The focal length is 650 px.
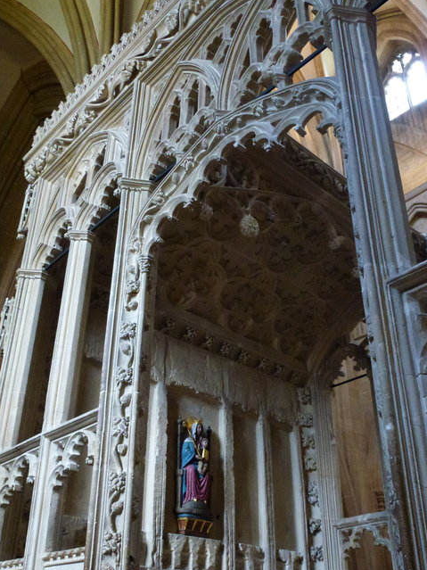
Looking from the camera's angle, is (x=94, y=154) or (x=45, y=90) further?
(x=45, y=90)

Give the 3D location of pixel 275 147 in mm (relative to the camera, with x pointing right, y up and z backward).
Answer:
(537, 1199, -5662)

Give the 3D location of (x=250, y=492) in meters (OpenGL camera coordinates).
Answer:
(0.47, -2.63, -8.15)

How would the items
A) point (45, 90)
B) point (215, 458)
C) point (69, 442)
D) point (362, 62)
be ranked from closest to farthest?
point (362, 62) < point (69, 442) < point (215, 458) < point (45, 90)

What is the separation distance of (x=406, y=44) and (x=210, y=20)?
1132cm

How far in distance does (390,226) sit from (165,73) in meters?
4.31

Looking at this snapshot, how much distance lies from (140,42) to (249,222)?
8.36 feet

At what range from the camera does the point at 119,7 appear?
11.1m

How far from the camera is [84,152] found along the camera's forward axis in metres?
8.14

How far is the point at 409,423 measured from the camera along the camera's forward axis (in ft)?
10.4

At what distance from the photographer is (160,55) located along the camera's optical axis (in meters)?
7.32

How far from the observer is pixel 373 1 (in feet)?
16.0

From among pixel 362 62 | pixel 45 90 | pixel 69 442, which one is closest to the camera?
pixel 362 62

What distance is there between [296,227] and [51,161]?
3.38 meters

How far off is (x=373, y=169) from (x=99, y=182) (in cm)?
424

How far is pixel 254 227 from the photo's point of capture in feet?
25.0

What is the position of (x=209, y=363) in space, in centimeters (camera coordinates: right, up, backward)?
(-6, -102, -841)

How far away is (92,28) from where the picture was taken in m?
11.5

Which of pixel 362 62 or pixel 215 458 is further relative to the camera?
pixel 215 458

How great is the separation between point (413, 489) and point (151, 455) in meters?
4.56

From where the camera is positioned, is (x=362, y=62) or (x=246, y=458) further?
(x=246, y=458)

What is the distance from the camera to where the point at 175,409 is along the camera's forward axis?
306 inches

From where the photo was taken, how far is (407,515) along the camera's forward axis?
118 inches
